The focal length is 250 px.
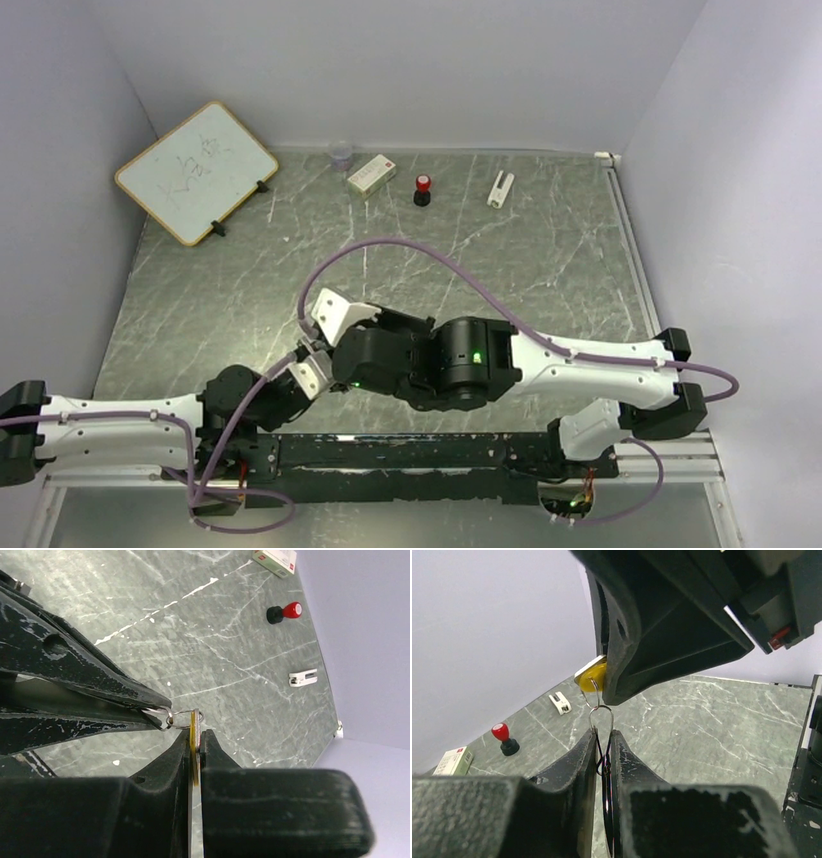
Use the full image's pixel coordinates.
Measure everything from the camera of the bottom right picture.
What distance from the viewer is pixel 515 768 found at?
558 mm

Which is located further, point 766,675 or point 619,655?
point 766,675

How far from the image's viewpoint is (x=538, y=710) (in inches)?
29.72

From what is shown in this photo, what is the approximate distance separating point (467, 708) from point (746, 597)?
2.519 feet

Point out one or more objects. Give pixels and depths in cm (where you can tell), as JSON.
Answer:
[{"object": "flat yellow key", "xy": [588, 674], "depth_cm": 12.2}, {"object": "thin wire keyring", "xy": [600, 718]}]

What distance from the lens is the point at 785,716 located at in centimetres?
51.4

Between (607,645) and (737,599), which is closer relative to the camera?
(737,599)

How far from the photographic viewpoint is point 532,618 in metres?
0.771

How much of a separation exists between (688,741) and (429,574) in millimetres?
674

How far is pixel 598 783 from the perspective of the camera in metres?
0.466

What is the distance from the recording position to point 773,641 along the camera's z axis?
92 millimetres

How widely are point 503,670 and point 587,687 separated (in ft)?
2.296

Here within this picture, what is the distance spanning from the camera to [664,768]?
466mm

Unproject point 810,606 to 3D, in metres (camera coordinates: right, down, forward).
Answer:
(0.057, -0.029, 0.073)

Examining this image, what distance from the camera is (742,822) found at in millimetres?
30

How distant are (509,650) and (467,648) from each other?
0.117 metres

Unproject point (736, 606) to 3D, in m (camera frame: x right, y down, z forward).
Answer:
(0.035, -0.029, 0.072)

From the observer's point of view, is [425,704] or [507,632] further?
[507,632]
